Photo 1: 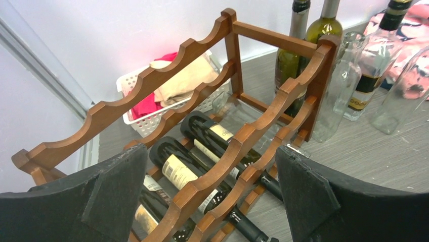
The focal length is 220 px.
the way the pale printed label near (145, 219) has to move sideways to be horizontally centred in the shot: right.
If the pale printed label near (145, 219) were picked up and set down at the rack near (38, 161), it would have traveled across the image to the left.
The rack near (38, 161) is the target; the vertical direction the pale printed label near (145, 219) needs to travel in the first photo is up.
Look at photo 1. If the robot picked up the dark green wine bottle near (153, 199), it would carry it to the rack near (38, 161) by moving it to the left in the frame.
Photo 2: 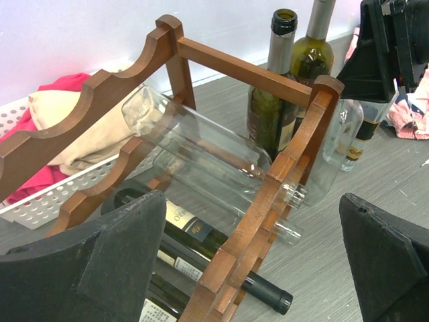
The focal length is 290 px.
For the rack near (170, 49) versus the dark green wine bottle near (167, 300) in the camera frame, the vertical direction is up.
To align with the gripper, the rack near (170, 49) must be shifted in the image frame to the right.
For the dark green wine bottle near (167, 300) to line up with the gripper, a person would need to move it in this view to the right.
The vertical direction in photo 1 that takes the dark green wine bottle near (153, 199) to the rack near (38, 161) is up.
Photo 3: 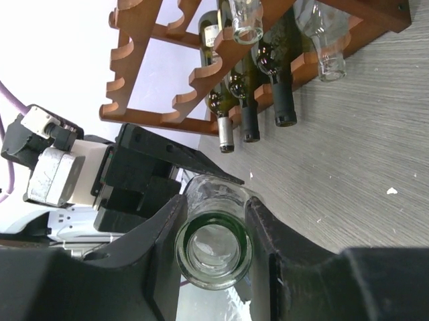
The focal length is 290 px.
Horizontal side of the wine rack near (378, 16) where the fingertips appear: left
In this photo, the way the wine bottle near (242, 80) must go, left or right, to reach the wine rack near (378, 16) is right.
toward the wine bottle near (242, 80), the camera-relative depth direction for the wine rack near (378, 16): farther
